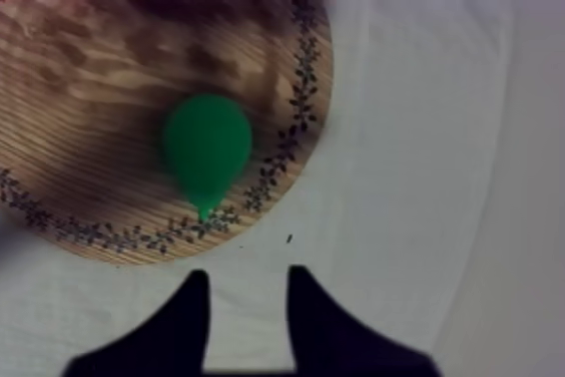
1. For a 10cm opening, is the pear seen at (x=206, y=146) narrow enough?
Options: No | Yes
Yes
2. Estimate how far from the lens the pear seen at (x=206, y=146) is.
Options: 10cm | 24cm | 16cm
24cm
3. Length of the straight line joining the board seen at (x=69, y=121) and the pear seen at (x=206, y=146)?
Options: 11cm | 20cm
11cm
